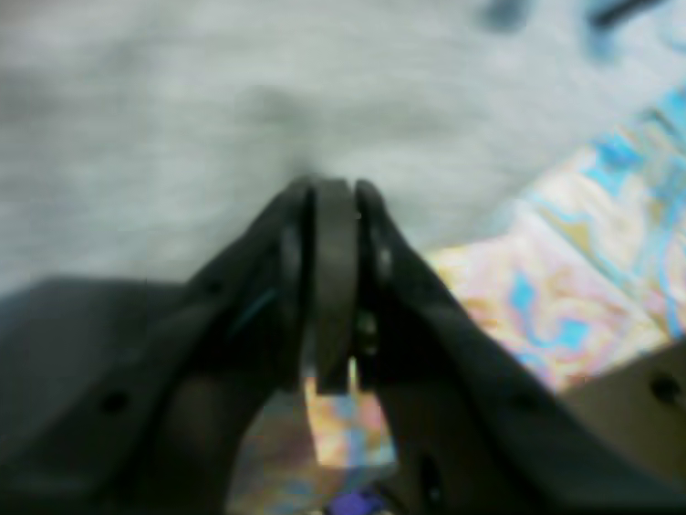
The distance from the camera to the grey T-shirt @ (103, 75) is 135 mm.
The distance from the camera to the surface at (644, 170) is 214 mm.
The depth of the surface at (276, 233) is 95 mm.
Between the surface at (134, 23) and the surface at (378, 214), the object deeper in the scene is the surface at (134, 23).
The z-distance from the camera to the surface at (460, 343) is 72 mm.
